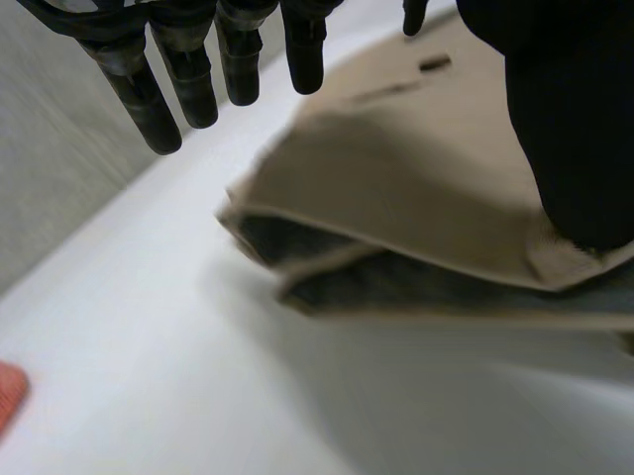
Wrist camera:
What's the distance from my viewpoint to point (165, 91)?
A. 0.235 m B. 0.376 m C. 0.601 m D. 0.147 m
C

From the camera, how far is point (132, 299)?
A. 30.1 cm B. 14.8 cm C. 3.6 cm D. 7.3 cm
A

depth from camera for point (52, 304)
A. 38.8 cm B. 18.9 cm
A

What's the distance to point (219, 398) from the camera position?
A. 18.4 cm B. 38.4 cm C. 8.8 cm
A

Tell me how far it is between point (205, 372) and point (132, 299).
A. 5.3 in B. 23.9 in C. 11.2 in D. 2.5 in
A

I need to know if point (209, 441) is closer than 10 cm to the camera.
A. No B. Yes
A

